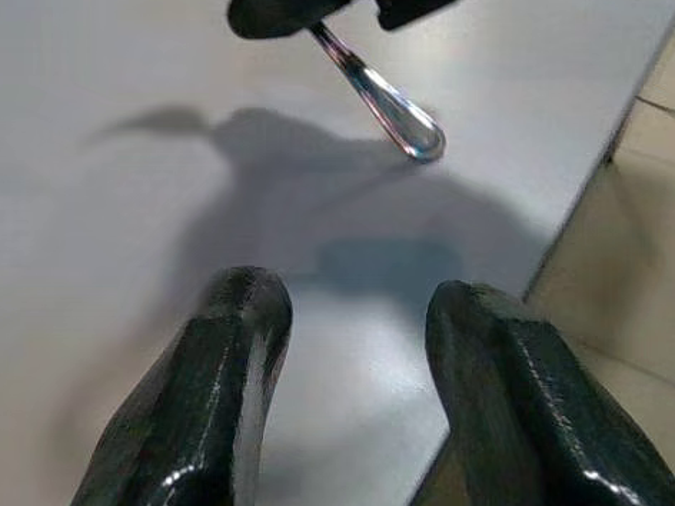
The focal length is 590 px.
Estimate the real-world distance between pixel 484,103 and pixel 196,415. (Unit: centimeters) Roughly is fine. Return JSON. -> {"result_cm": 22}
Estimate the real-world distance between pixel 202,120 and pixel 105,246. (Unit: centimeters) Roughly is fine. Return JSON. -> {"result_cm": 8}
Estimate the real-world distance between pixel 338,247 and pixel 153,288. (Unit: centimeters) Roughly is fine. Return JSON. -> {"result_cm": 6}
